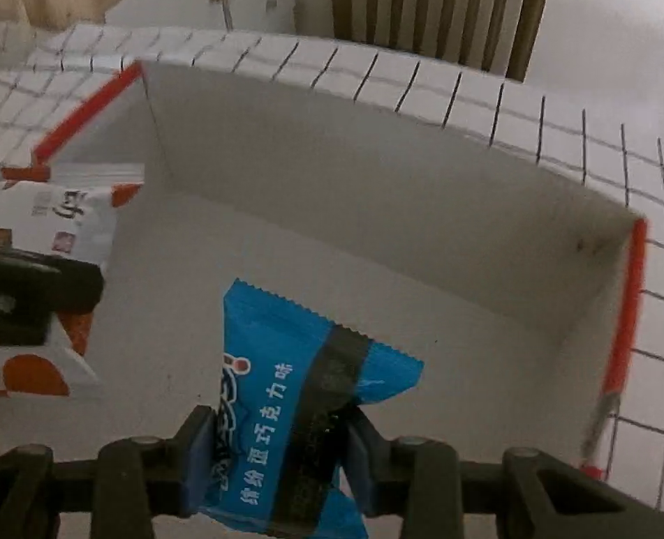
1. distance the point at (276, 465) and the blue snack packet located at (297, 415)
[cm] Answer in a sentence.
The vector from the point at (276, 465) to the blue snack packet located at (297, 415) has a length of 1.4 centimetres.
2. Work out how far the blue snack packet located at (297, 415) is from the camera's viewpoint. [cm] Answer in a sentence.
In camera coordinates, the blue snack packet located at (297, 415) has a depth of 11.5 centimetres.
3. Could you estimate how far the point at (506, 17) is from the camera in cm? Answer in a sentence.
The camera's distance to the point at (506, 17) comes out to 82.5 centimetres.
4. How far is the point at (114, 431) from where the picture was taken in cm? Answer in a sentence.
The distance between the lens and the point at (114, 431) is 24.1 centimetres.
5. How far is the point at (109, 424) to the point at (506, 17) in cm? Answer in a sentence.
Measured point to point, the point at (109, 424) and the point at (506, 17) are 90.3 centimetres apart.
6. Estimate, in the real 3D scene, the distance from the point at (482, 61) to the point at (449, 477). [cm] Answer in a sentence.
distance from the point at (482, 61) to the point at (449, 477) is roughly 98.6 centimetres
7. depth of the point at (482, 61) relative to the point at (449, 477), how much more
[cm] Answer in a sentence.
Taking the point at (449, 477) as the reference, the point at (482, 61) is farther away by 84.1 centimetres.
